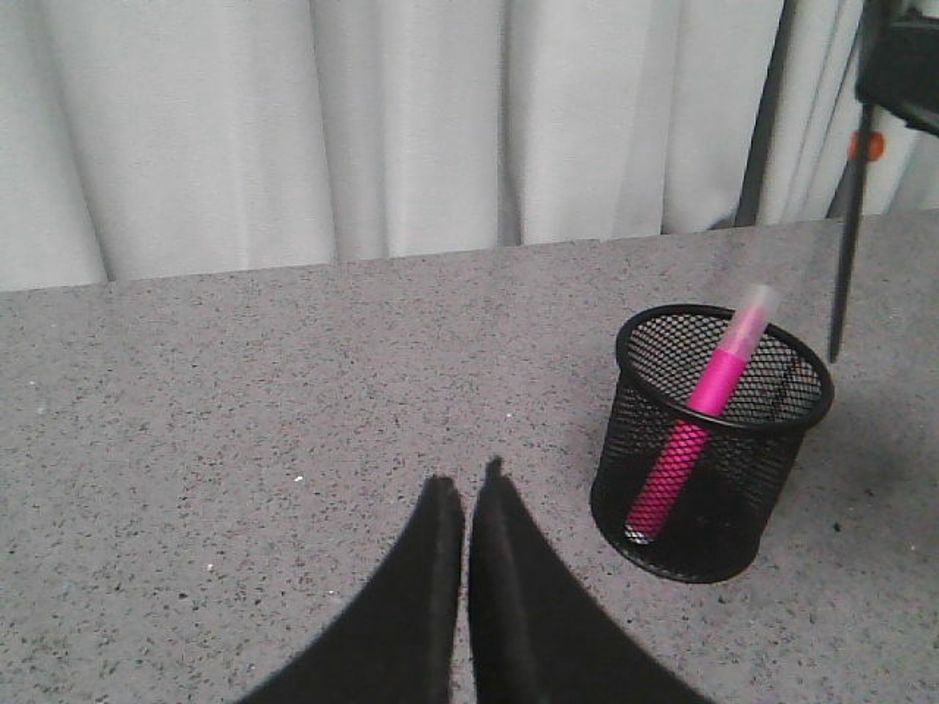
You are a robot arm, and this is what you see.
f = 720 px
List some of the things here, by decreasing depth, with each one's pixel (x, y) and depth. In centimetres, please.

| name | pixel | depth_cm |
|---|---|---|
| pink marker | [712, 392] | 31.7 |
| black mesh pen holder | [685, 494] | 30.5 |

